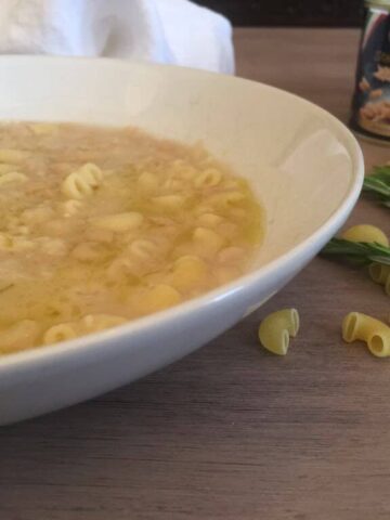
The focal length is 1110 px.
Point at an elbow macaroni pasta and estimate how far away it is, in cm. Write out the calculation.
Position in the image: (278, 330)
Opposite edges: (268, 349), (291, 309)
Size in the image = √((291 − 268)² + (349 − 309)²) = 46 px
Actual size ≈ 1.6 cm
Distance = focal length × actual size / size in the image = 1110 × 1.6 / 46 = 38.6 cm
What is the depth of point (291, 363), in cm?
37.4
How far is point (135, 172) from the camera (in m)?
0.46
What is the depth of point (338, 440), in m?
0.34
